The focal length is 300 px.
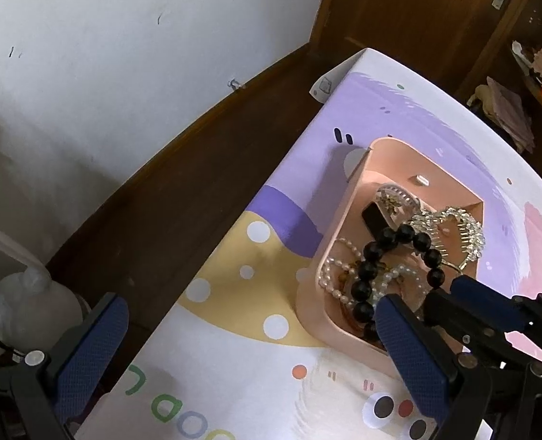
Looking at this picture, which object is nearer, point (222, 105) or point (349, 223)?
point (349, 223)

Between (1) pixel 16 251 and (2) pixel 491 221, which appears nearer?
(2) pixel 491 221

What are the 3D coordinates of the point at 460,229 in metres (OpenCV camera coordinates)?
(0.163, 0.009, 0.216)

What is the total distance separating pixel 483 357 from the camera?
0.325 ft

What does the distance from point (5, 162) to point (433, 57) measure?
5.698 feet

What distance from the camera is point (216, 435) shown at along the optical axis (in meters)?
0.151

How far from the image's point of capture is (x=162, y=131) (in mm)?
881

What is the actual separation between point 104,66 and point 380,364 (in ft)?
2.316

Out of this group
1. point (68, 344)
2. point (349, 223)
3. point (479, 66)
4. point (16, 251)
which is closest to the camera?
point (68, 344)

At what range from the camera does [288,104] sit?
127.0 cm

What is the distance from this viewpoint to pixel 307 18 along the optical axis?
1.241 meters

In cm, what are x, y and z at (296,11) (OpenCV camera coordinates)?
(13.7, -94.9, 110.2)

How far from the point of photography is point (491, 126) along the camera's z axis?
928mm

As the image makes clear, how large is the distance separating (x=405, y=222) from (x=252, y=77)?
1153 millimetres

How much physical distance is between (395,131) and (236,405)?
323 millimetres

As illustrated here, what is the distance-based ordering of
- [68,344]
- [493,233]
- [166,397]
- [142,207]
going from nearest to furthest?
[68,344]
[166,397]
[493,233]
[142,207]

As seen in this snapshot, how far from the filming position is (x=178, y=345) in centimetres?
17.4

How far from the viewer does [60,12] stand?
1.061 feet

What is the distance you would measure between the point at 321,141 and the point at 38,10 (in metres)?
0.520

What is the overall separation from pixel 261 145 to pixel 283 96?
0.341 m

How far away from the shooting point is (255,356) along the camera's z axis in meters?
0.181

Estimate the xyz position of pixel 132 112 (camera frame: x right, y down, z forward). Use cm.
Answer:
(-37.0, -29.2, 69.4)

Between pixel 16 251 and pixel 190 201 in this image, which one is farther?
pixel 190 201
